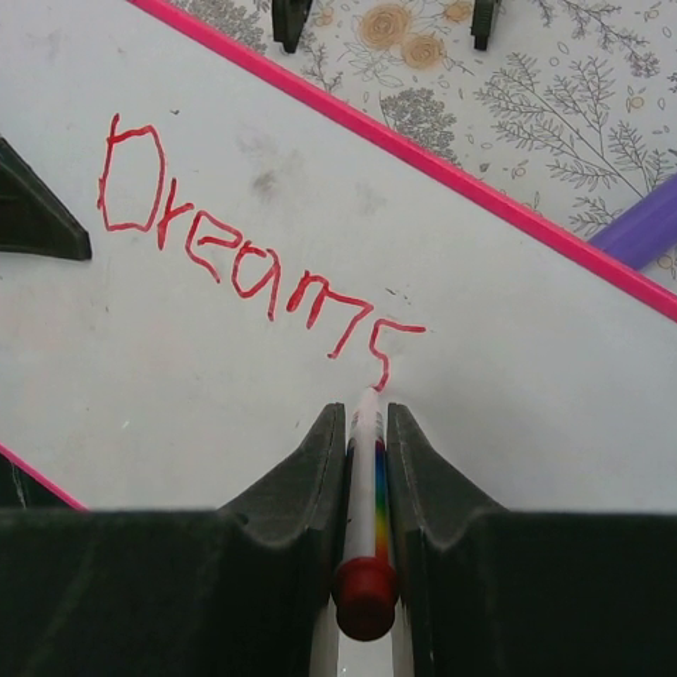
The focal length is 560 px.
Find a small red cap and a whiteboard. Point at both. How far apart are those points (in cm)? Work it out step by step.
Small red cap: at (366, 586), depth ≈ 8.3 cm
Whiteboard: at (143, 387), depth ≈ 25.3 cm
Offset in the image plane ≈ 10.6 cm
Depth offset = 25.3 - 8.3 = 17.0 cm
Total distance = sqrt(offset in the image plane^2 + depth offset^2) = sqrt(10.6^2 + 17.0^2) = 20.0 cm
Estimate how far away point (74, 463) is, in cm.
29.4
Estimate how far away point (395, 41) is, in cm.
40.6
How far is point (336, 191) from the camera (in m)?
0.185
